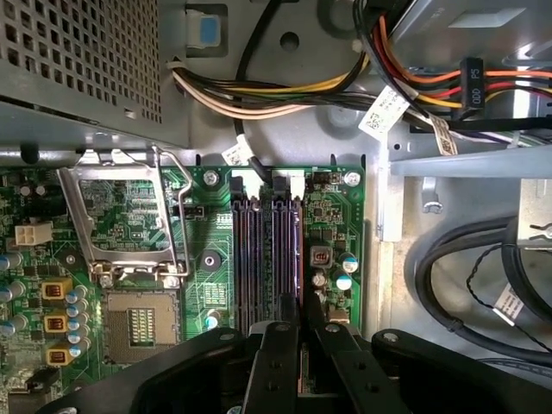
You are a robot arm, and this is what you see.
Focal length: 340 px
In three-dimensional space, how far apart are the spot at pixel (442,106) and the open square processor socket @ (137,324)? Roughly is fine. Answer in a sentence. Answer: From the spot at pixel (442,106) to the open square processor socket @ (137,324) it is 19 centimeters.
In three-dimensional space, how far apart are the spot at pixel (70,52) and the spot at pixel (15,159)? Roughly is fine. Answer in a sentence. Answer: From the spot at pixel (70,52) to the spot at pixel (15,159) it is 14 centimeters.
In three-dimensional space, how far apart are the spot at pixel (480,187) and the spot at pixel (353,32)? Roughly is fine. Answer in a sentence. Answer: From the spot at pixel (480,187) to the spot at pixel (353,32) it is 11 centimeters.
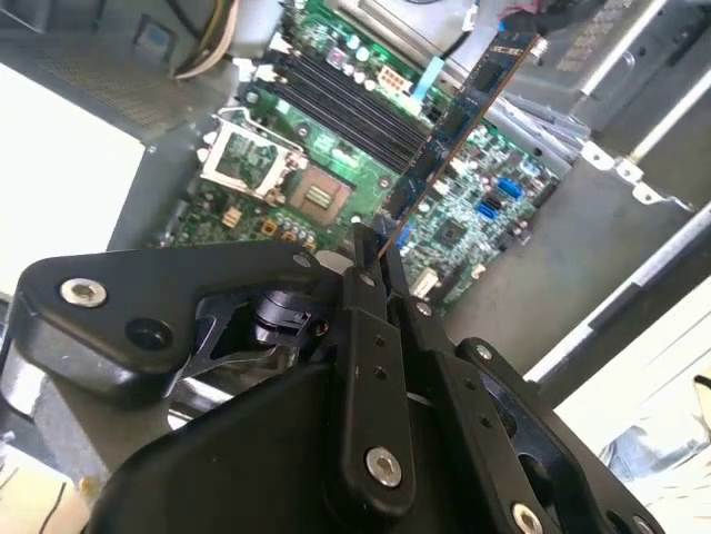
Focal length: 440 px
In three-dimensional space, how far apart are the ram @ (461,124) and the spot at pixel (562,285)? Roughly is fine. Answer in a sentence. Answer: From the ram @ (461,124) to the spot at pixel (562,285) it is 20 centimeters.
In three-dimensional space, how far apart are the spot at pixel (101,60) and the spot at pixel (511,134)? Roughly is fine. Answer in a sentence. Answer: From the spot at pixel (101,60) to the spot at pixel (511,134) it is 29 centimeters.
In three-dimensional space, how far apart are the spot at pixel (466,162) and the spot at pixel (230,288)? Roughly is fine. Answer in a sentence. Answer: From the spot at pixel (466,162) to the spot at pixel (230,288) it is 29 centimeters.
